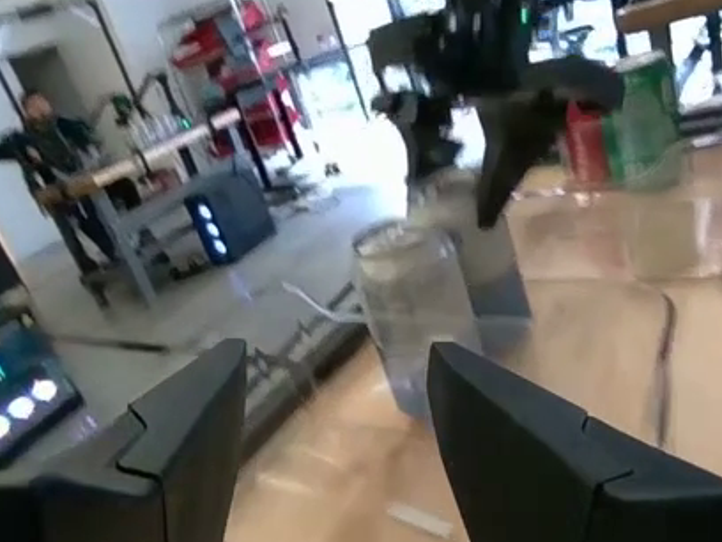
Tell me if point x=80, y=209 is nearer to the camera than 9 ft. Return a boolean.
False
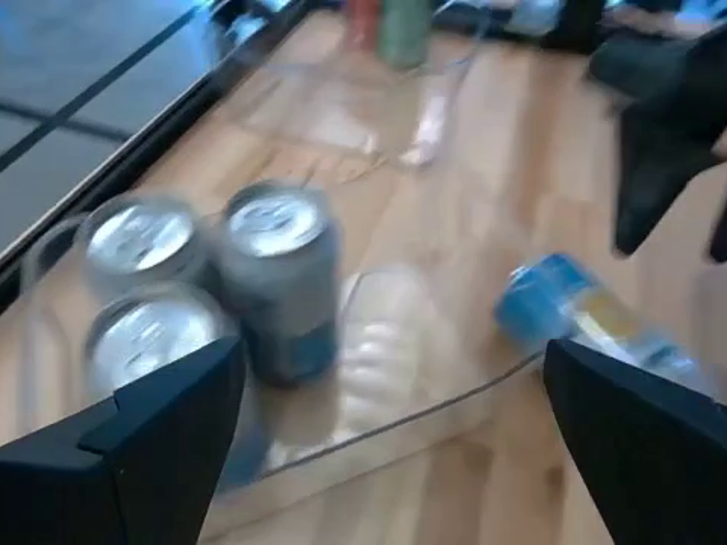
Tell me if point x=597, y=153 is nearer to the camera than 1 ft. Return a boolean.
False
